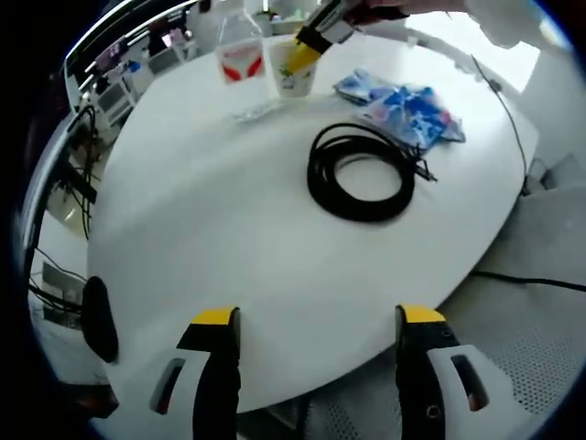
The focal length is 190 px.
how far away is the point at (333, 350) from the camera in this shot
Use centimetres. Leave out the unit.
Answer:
11.6
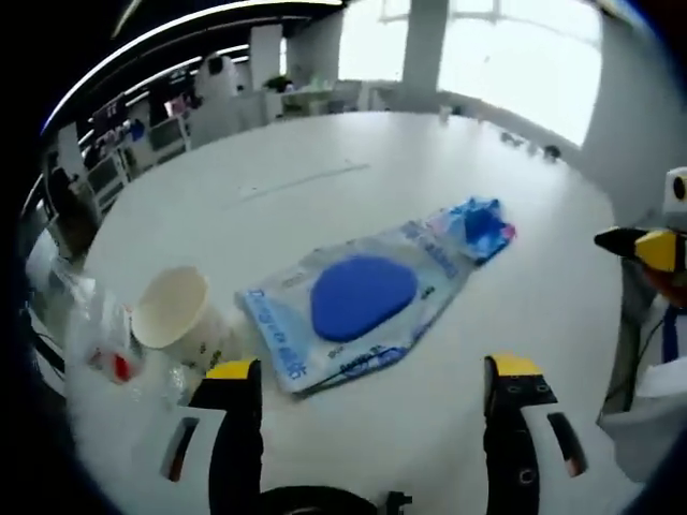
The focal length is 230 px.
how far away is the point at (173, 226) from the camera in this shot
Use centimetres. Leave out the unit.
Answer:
28.5
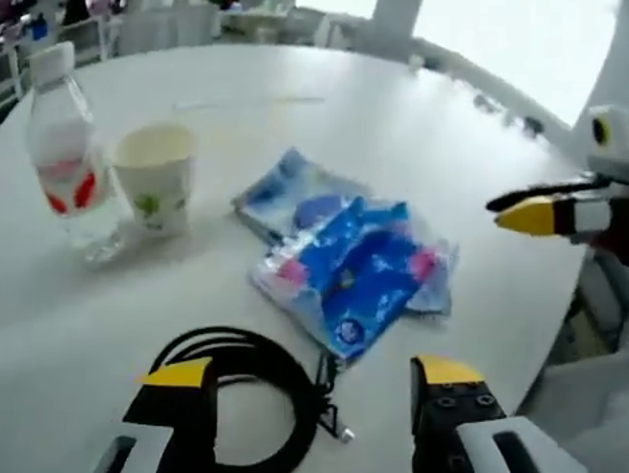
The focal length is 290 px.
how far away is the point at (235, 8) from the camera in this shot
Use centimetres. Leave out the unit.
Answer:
230.5
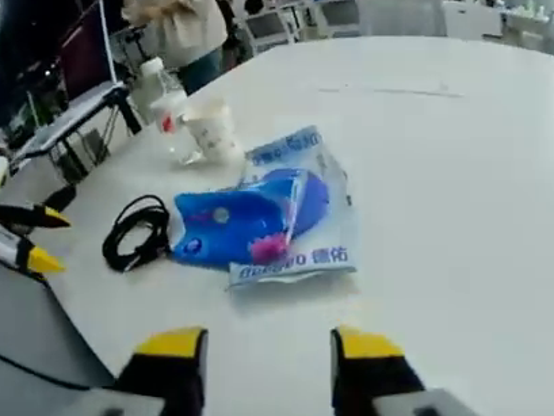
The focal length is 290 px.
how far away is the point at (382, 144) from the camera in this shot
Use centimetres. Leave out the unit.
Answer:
34.5
